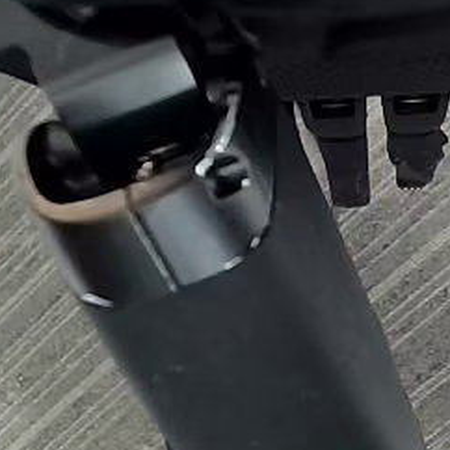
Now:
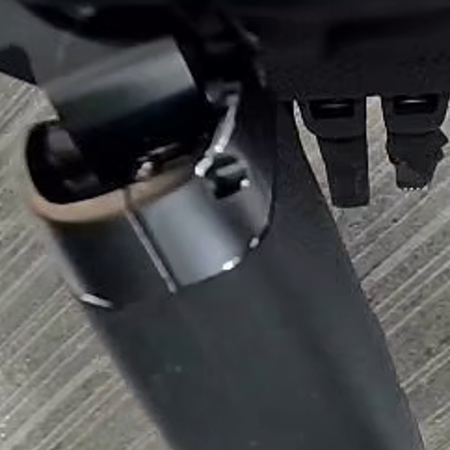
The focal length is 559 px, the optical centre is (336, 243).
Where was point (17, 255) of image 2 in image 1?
[11, 273]
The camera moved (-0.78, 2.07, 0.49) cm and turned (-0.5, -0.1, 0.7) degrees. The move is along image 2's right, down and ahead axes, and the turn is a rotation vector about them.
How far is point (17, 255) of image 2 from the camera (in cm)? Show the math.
Same point in image 1: (11, 273)
Lens distortion: small
Without the rotation = (11, 273) rotated by (0.5, 0.1, -0.7) degrees = (13, 272)
Parallax in y = 272 - 255 = 17 px
Pixels from centre = 272 - 243 = 29 px
Depth = (focal length × move down - pixels from centre × move ahead) / parallax = (559 × 2.07 - 29 × 0.49) / 17 = (1157.13 - 14.21) / 17 = 1142.92 / 17 = 67.2 cm
